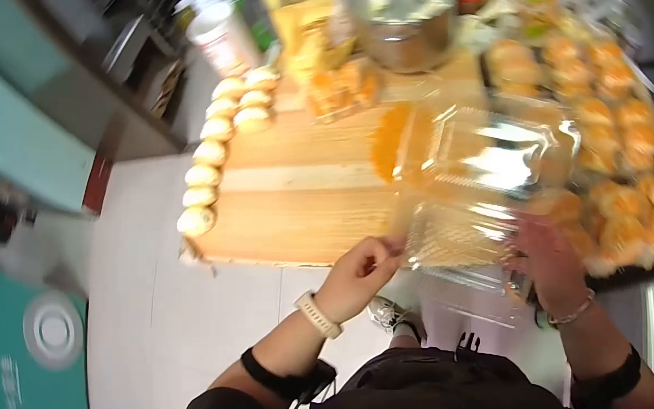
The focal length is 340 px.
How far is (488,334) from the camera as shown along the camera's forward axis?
1147 millimetres

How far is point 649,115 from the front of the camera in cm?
46.5

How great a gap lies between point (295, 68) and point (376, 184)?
0.34 metres

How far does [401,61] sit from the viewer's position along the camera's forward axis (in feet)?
2.25

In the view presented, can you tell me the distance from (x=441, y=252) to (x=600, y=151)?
1.402ft

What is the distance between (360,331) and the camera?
4.182 feet

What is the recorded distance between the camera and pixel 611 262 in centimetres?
45.0

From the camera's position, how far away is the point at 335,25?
65.0cm

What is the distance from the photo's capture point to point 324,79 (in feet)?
2.33

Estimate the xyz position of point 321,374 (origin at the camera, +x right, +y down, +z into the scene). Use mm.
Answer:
(-15, 224, 409)

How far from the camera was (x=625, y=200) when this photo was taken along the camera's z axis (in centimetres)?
43.2

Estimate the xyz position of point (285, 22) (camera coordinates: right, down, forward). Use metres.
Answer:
(-0.097, -0.367, 0.624)

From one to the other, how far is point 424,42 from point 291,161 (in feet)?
1.28

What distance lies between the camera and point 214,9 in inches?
29.38

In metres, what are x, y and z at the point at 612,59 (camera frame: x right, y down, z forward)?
(0.630, -0.322, 0.510)

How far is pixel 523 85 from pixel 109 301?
6.919 ft

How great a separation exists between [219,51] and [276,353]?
0.73 metres
